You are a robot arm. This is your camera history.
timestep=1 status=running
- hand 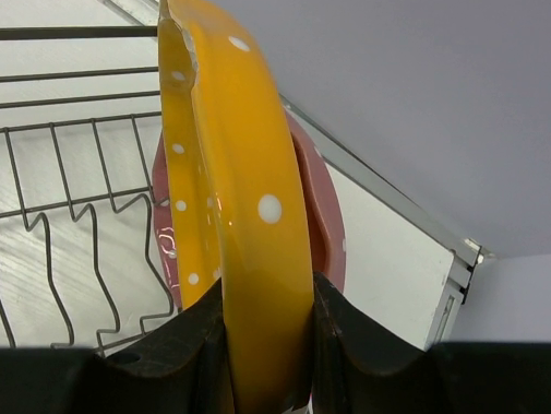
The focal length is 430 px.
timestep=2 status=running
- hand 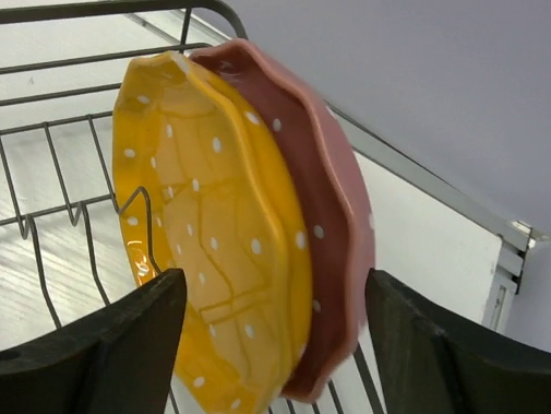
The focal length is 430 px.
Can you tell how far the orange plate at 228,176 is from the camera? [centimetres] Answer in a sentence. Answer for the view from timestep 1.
Along the camera's viewing axis, the orange plate at 228,176 is 9.2 centimeters out.
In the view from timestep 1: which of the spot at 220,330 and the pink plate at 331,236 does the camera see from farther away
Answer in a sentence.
Out of the spot at 220,330 and the pink plate at 331,236, the one further from the camera is the pink plate at 331,236.
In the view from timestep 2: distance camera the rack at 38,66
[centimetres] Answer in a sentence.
The estimated depth of the rack at 38,66 from the camera is 30.7 centimeters.
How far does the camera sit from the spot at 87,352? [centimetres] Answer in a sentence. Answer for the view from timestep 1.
The distance from the camera to the spot at 87,352 is 3.9 centimeters.
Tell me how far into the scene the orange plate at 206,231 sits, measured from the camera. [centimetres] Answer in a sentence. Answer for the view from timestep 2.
Measured from the camera, the orange plate at 206,231 is 19.7 centimeters away.
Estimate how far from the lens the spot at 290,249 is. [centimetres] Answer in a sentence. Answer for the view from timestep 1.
Relative to the camera, the spot at 290,249 sits at a depth of 9.7 centimeters.
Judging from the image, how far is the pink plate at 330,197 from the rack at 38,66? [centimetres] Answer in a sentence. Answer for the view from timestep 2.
The 3D distance between the pink plate at 330,197 and the rack at 38,66 comes to 25.5 centimeters.
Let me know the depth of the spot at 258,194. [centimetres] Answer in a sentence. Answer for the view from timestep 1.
The camera is separated from the spot at 258,194 by 9.5 centimeters.
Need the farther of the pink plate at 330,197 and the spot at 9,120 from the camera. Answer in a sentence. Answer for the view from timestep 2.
Of the pair the pink plate at 330,197 and the spot at 9,120, the one farther out is the spot at 9,120.
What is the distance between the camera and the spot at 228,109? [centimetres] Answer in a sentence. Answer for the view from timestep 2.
Along the camera's viewing axis, the spot at 228,109 is 16.0 centimeters out.
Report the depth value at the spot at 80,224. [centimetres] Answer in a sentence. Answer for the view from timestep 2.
The depth of the spot at 80,224 is 30.9 centimeters.
